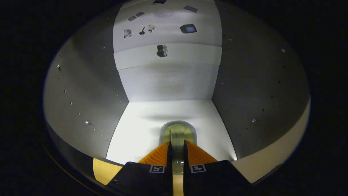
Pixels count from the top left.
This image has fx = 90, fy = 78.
**Which is closer to the camera if you compare the white crosspiece at x=193, y=57 and the spot at x=106, y=135?**
The spot at x=106, y=135

**Check whether the distance from the camera to the small dark fitting at x=162, y=50 exceeds 150 mm.**
Yes

**Find the distance between the spot at x=160, y=79 and the camera. Answer in mm.**
Approximately 311 mm

**distance camera the spot at x=102, y=122
Answer in mm.**
Approximately 188 mm

**Need to know if the spot at x=131, y=77 is further from the camera than the spot at x=224, y=139.**
Yes

